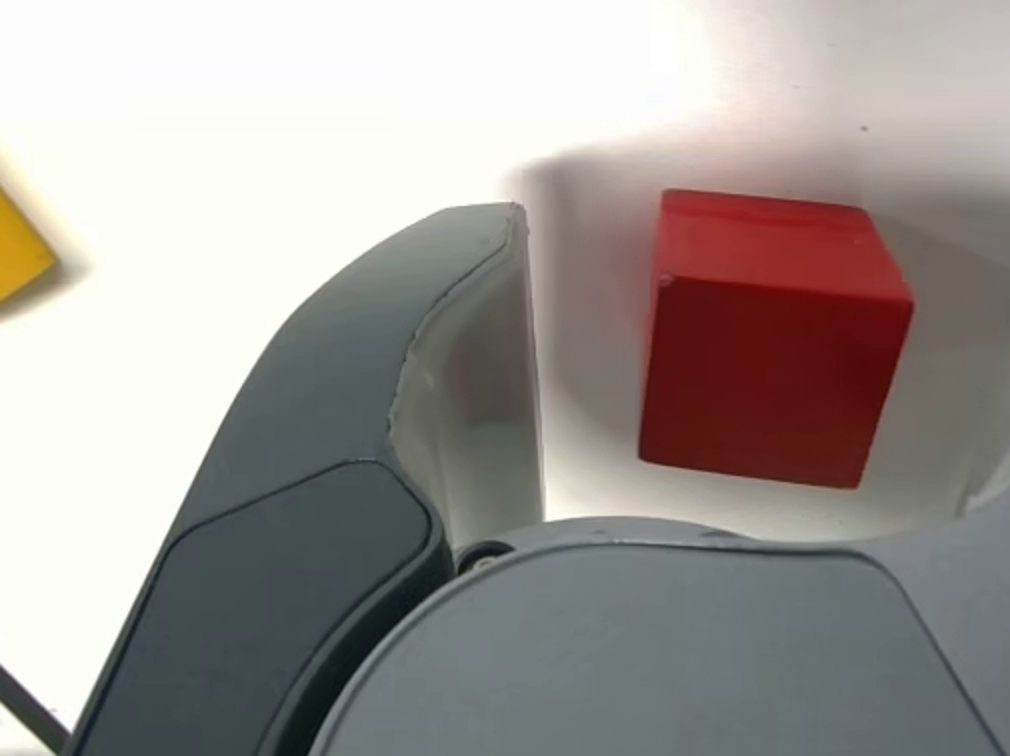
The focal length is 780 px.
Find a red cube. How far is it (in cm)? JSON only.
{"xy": [783, 303], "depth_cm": 12.3}
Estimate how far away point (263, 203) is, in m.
0.180
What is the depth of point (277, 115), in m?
0.168
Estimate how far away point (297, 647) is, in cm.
6.2
